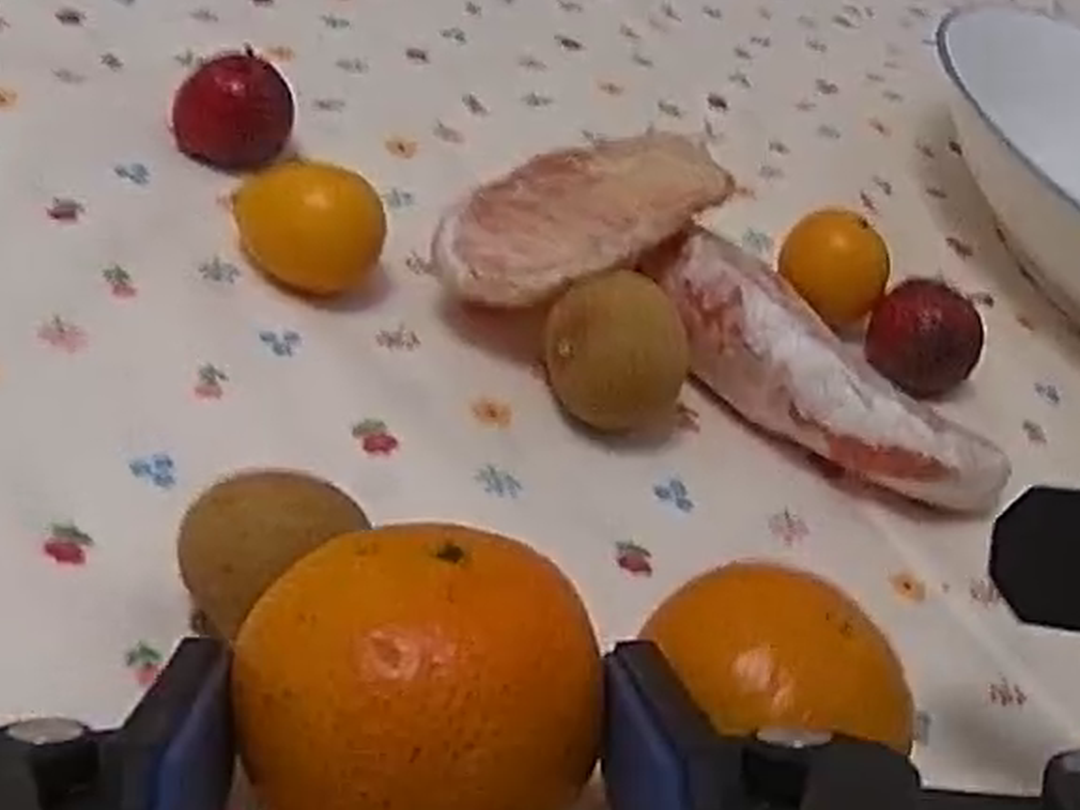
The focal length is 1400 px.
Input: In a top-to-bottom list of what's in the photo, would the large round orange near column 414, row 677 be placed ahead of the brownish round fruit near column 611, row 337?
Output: No.
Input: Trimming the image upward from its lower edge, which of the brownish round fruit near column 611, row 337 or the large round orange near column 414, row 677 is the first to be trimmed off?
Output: The large round orange.
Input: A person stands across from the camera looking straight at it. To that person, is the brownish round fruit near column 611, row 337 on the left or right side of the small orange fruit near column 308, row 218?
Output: Left.
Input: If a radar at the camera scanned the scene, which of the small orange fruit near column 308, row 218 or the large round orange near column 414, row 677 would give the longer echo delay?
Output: The small orange fruit.
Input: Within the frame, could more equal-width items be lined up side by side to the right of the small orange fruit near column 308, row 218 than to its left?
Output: Yes.
